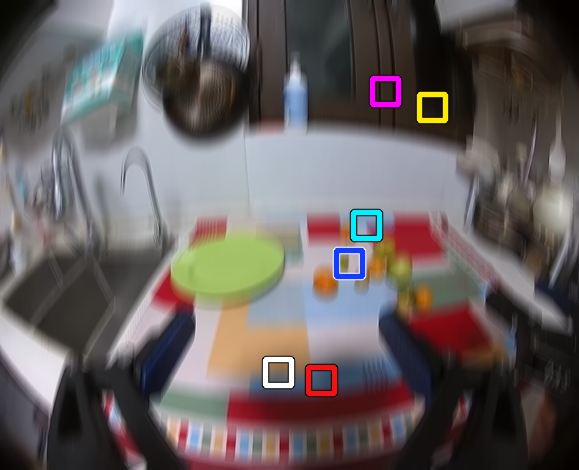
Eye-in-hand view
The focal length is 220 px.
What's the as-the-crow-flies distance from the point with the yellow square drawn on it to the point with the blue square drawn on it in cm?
Roughly 59.6 centimeters in a straight line.
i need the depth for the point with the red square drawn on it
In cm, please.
Roughly 22.7 centimeters.
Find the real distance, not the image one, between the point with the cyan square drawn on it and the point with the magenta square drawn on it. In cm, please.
Roughly 40.7 centimeters in a straight line.
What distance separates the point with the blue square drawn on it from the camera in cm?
The camera is 41.9 centimeters from the point with the blue square drawn on it.
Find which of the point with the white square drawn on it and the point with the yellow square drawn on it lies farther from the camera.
The farther one is the point with the yellow square drawn on it.
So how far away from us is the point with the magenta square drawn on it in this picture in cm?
That's 48.1 centimeters.
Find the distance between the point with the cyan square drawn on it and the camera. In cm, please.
Depth: 56.6 centimeters.
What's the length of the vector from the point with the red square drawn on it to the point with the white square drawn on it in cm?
About 5.2 centimeters apart.
